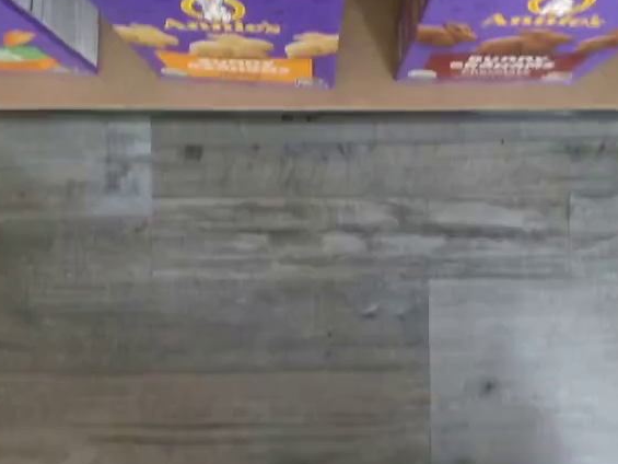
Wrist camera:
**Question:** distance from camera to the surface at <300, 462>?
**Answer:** 58.3 cm

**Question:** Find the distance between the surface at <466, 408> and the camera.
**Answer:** 58.3 cm

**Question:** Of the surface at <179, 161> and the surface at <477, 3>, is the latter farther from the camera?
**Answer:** no

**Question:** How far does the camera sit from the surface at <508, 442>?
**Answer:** 58.2 cm

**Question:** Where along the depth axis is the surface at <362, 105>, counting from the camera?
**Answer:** 52.6 cm

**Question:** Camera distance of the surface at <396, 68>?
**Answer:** 50.8 cm

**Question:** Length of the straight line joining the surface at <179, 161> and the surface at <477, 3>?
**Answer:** 31.6 cm

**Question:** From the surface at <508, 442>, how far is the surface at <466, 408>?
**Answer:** 4.7 cm

